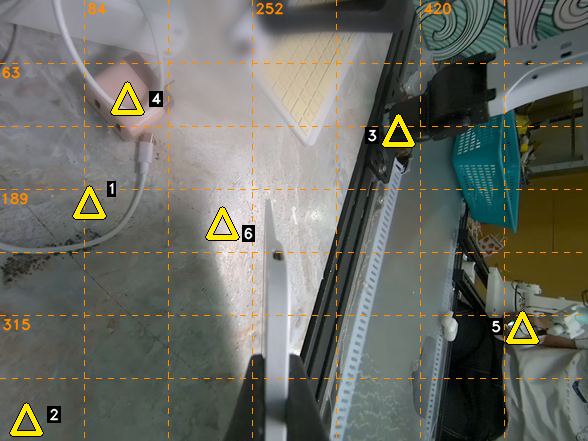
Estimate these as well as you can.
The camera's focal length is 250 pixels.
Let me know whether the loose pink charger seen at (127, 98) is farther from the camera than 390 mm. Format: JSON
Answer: {"answer": false}
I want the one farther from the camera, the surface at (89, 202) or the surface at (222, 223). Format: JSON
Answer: {"answer": "surface at (222, 223)"}
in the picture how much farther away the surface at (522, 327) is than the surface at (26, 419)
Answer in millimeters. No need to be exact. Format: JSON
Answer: {"answer_mm": 627}
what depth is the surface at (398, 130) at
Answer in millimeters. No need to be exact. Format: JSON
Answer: {"answer_mm": 427}
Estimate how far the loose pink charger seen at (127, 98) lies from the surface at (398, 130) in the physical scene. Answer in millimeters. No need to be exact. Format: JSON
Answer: {"answer_mm": 392}
